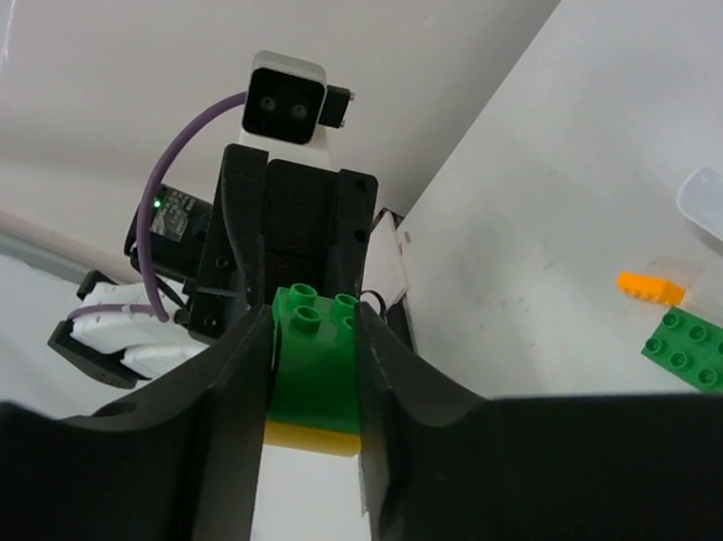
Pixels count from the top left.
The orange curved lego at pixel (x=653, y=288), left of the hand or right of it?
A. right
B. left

A.

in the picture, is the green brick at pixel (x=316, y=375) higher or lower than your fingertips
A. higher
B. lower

B.

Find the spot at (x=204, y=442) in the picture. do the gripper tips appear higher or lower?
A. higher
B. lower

A.

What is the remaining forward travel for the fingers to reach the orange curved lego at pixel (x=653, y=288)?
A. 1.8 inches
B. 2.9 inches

B.

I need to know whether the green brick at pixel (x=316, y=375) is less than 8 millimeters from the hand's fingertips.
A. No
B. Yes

A.

